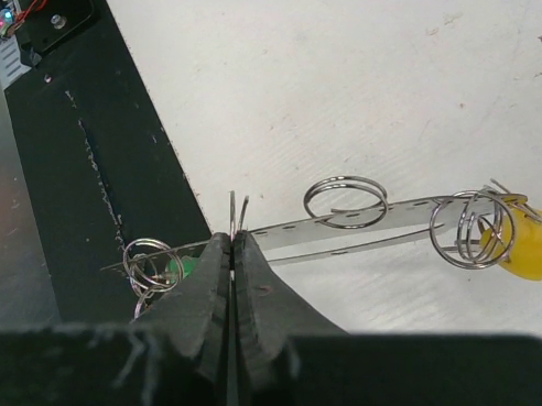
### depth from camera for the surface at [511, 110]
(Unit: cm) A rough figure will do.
28 cm or so.

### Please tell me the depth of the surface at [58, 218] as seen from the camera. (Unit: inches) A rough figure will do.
I'd say 14 in.

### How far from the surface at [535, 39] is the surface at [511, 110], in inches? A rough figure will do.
About 2 in, straight-line.

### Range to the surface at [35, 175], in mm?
The surface at [35, 175] sits about 376 mm away.

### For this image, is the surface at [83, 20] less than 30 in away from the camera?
yep

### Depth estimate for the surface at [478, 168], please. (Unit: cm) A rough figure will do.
27 cm or so.

